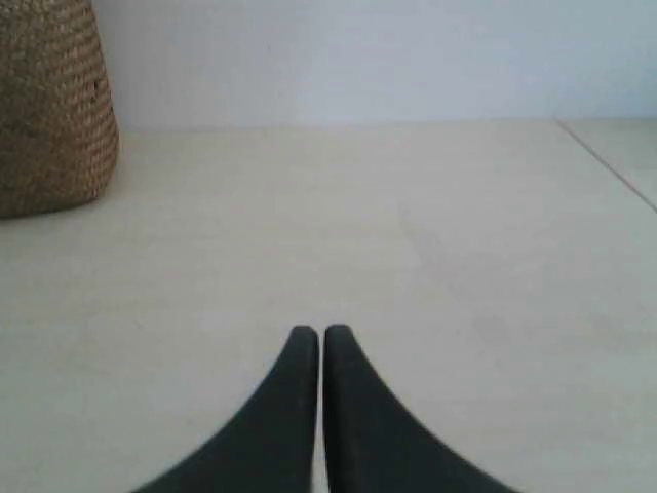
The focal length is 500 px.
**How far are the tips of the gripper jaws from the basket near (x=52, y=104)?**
About 0.437 m straight-line.

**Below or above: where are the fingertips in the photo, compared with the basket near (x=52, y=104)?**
The fingertips appear below the basket near (x=52, y=104) in the photo.

